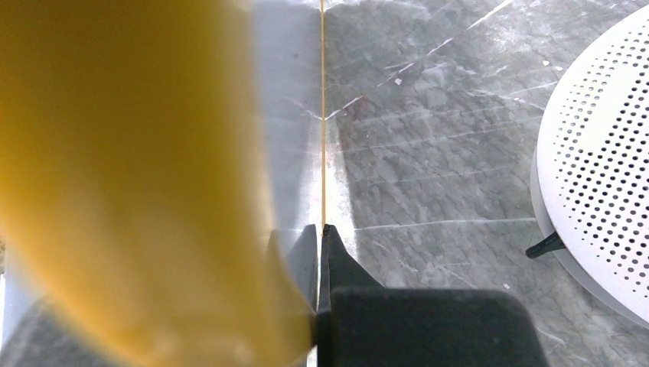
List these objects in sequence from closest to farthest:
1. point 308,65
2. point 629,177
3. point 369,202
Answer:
point 629,177 < point 369,202 < point 308,65

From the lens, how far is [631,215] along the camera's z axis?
169 mm

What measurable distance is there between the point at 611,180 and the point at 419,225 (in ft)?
0.45

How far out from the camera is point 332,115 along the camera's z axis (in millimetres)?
350

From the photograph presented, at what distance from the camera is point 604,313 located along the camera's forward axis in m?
0.22

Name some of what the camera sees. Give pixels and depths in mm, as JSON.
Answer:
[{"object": "round white perforated disc", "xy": [604, 153], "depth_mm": 180}]

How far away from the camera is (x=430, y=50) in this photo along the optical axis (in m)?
0.32

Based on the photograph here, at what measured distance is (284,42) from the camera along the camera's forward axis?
0.35 m

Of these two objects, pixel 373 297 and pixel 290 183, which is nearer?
pixel 373 297

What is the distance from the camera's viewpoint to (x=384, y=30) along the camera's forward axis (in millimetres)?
344

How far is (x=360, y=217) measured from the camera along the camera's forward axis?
0.31 meters

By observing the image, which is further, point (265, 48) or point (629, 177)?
point (265, 48)

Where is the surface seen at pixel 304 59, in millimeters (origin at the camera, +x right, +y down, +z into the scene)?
(-28, -136, 366)

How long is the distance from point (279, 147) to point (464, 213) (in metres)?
0.18

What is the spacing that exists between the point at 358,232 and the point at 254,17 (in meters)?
0.23

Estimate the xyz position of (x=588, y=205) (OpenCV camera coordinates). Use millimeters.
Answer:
(141, 13, 180)

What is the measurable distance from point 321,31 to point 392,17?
8.9cm

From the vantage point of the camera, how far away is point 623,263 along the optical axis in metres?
0.17
